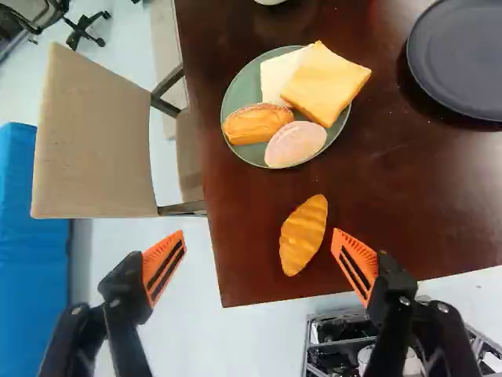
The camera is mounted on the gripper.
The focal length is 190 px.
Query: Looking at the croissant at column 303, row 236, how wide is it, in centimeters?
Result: Just about 7.0 cm.
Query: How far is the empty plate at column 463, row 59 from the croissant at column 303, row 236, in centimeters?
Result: That's roughly 39.5 cm.
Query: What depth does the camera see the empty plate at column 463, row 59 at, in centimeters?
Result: Somewhere near 28.9 cm.
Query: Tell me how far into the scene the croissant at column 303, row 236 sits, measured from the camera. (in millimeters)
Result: The camera is 292 mm from the croissant at column 303, row 236.
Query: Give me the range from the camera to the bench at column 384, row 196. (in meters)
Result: 0.303 m or so.
